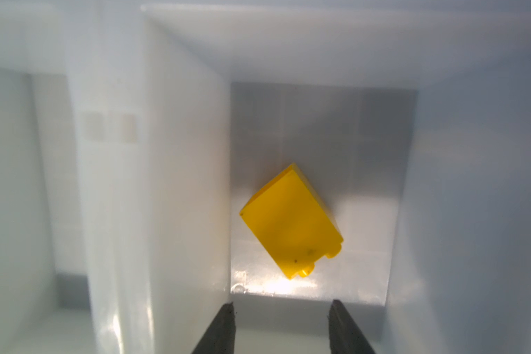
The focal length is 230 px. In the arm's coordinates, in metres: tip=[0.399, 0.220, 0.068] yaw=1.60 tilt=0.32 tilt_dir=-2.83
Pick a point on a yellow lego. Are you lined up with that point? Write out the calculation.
Yellow lego: at (285, 214)
Spot straight below the gripper: (281, 257)
Gap right in the image ≈ 0.005 m
Gap up in the image ≈ 0.035 m
Image right, in the arm's axes = (cos(yaw), sin(yaw)) = (cos(1.60), sin(1.60)) = (-0.029, 1.000)
Image up, in the arm's axes = (-sin(yaw), cos(yaw)) = (-1.000, -0.029)
Move = gap right × image right + gap up × image up = 0.005 × (-0.029, 1.000) + 0.035 × (-1.000, -0.029) = (-0.035, 0.004) m
Target = tip + move = (0.399, 0.220) + (-0.035, 0.004) = (0.364, 0.224) m
Distance to move = √((-0.035)² + 0.004²) = 0.035 m
Lined up (within 0.02 m)? 0.035 ≥ 0.02, so no
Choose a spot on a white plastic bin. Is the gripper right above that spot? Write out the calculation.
White plastic bin: at (436, 113)
Spot straight below the gripper: (281, 257)
Gap right in the image ≈ 0.073 m
Gap up in the image ≈ 0.078 m
Image right, in the arm's axes = (cos(yaw), sin(yaw)) = (cos(1.60), sin(1.60)) = (-0.029, 1.000)
Image up, in the arm's axes = (-sin(yaw), cos(yaw)) = (-1.000, -0.029)
Move = gap right × image right + gap up × image up = 0.073 × (-0.029, 1.000) + 0.078 × (-1.000, -0.029) = (-0.080, 0.071) m
Target = tip + move = (0.399, 0.220) + (-0.080, 0.071) = (0.319, 0.291) m
Distance to move = √((-0.080)² + 0.071²) = 0.107 m
Lined up (within 0.02 m)? 0.107 ≥ 0.02, so no
